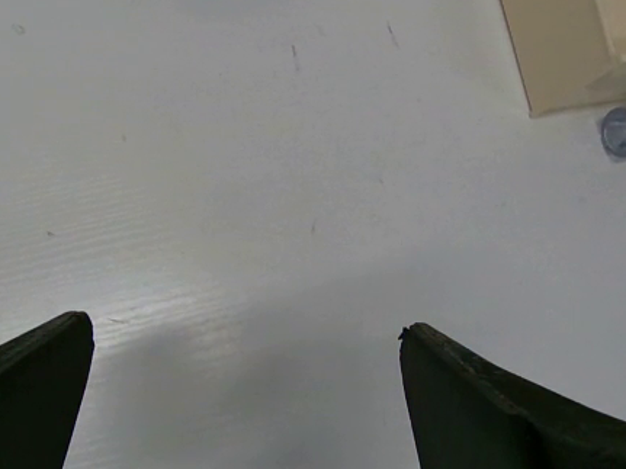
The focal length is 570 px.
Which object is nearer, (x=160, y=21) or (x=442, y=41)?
(x=160, y=21)

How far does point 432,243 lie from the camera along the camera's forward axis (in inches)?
13.34

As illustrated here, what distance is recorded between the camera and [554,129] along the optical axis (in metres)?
0.38

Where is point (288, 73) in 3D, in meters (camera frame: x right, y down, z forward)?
(-0.015, -0.094, 0.338)

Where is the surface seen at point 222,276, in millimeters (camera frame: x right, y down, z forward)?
(-49, 23, 304)

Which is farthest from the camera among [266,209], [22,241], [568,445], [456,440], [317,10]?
[317,10]

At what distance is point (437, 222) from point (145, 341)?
0.589 ft

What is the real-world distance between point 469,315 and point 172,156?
192 mm

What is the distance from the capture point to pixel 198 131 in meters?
0.32

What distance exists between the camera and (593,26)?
316 mm

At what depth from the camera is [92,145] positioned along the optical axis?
0.988 feet

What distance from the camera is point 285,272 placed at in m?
0.31

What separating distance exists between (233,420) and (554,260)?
21.4 cm

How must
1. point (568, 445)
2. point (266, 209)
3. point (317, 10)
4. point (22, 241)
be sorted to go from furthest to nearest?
point (317, 10), point (266, 209), point (22, 241), point (568, 445)

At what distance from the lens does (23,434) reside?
0.342 ft

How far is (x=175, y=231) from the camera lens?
303 millimetres

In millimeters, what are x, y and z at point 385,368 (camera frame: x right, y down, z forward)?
(40, 74, 316)

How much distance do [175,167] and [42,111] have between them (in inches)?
3.00

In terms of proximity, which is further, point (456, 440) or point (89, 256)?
point (89, 256)

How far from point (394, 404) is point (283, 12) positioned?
236 millimetres

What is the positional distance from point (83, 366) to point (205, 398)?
0.16m

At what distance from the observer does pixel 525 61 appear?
1.216 feet

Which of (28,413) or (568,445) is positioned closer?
(568,445)
